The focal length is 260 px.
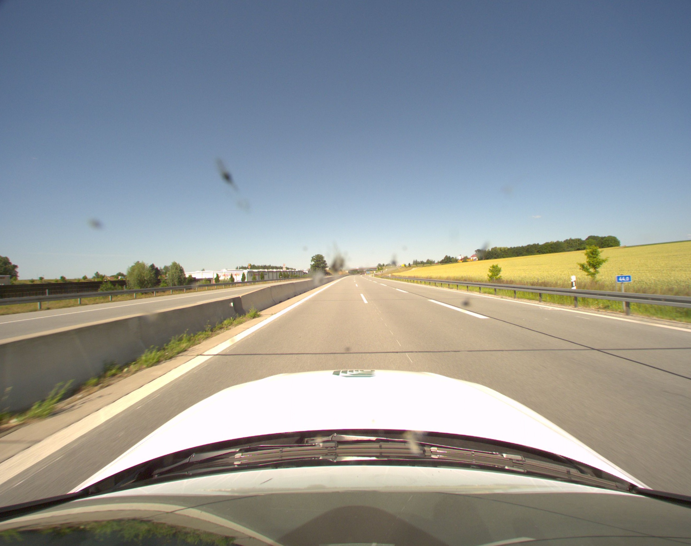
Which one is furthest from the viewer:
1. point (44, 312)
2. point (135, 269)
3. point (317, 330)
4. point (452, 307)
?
point (135, 269)

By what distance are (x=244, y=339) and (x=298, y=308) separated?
525cm

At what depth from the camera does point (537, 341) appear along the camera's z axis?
5587 mm

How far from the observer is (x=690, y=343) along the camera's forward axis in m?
5.31

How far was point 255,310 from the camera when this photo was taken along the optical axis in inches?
376

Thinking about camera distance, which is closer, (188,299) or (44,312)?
(44,312)

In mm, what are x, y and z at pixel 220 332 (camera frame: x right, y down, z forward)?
(-3534, 1627, 7052)

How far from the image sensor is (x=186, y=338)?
586 centimetres

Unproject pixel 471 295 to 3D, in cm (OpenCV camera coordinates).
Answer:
(792, 152, 1686)

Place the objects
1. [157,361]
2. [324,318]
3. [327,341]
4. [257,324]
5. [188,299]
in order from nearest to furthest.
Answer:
[157,361] < [327,341] < [257,324] < [324,318] < [188,299]

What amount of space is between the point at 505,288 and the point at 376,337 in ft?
42.6

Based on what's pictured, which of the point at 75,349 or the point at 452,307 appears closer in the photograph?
the point at 75,349

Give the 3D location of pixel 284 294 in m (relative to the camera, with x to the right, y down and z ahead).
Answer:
(-4.20, 1.45, 16.36)

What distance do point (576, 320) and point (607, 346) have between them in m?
3.21

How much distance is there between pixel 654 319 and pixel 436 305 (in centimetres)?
673

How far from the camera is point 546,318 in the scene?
326 inches

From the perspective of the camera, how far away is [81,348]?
387 centimetres

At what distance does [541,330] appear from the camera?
6668mm

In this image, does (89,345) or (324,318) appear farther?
(324,318)

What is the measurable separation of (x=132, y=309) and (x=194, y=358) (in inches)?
491

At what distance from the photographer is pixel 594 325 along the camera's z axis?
23.5 ft

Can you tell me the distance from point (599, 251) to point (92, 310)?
27117 mm

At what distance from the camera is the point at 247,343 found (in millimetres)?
5837
